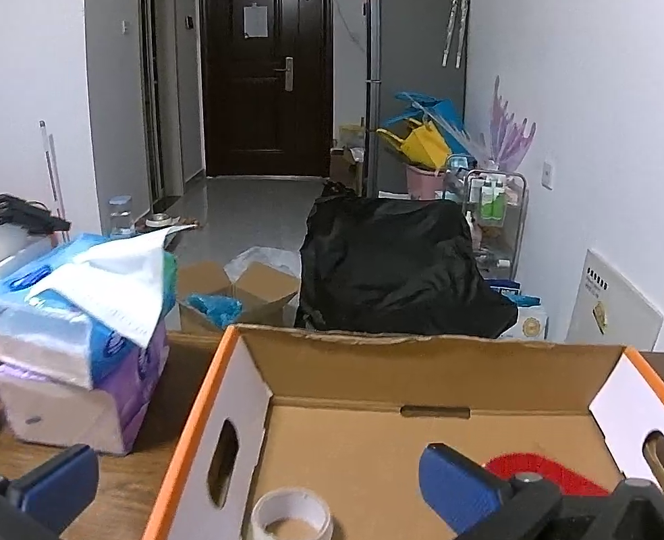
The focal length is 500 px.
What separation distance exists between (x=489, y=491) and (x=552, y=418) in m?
0.335

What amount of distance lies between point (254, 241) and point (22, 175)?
1406 millimetres

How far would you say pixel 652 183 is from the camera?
3.397 feet

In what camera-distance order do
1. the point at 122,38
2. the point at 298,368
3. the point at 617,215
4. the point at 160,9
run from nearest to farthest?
1. the point at 298,368
2. the point at 617,215
3. the point at 122,38
4. the point at 160,9

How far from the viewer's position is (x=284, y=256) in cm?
232.9

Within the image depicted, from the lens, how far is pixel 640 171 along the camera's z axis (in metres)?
1.090

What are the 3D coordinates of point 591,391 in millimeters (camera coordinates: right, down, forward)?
(227, 97, 385)

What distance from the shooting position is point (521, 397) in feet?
1.272

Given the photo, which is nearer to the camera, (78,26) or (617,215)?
(617,215)

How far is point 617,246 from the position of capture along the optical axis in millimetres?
1208

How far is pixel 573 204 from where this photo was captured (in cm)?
147.9

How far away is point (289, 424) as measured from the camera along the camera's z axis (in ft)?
1.212

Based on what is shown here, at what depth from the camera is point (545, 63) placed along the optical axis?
5.363 ft

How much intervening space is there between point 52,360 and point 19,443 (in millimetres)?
97

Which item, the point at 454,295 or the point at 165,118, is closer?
the point at 454,295

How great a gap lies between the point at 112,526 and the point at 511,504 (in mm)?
270

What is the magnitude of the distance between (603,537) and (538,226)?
1.831 metres

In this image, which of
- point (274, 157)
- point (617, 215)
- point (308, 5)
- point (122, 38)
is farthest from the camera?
point (274, 157)

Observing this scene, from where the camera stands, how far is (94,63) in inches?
90.56

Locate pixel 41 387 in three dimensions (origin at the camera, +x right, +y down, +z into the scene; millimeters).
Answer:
(-196, 77, 295)

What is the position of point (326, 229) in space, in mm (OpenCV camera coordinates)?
(-15, -112, 1404)

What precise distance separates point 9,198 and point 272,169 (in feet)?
14.422

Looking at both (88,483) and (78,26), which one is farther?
(78,26)
